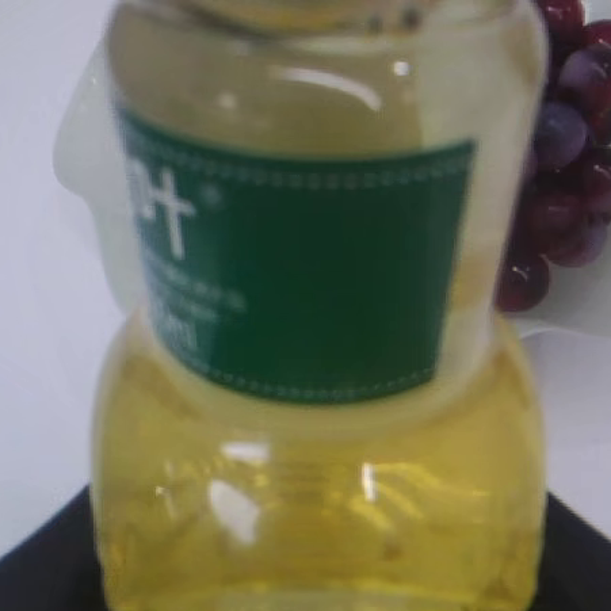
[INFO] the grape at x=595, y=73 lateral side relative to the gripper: right
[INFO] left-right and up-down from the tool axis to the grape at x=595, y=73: right: 0.077 m, up: 0.065 m
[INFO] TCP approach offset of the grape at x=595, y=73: 0.091 m
